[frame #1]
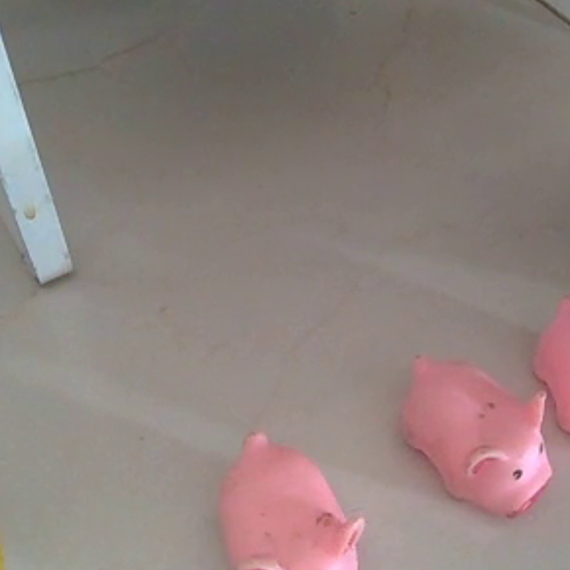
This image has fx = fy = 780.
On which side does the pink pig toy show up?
right
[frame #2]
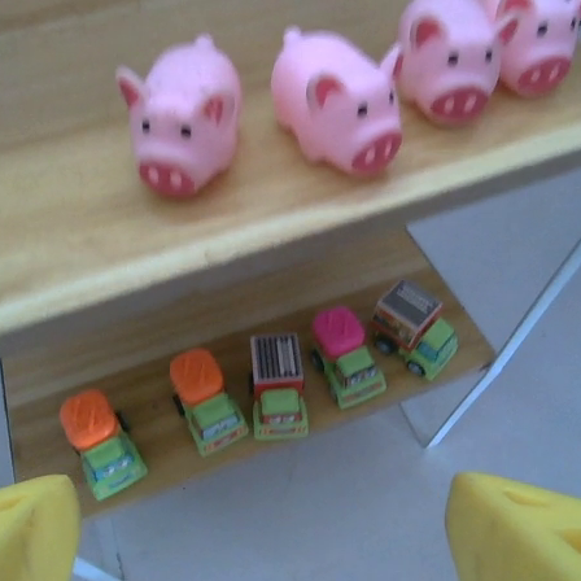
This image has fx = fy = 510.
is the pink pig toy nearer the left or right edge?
left
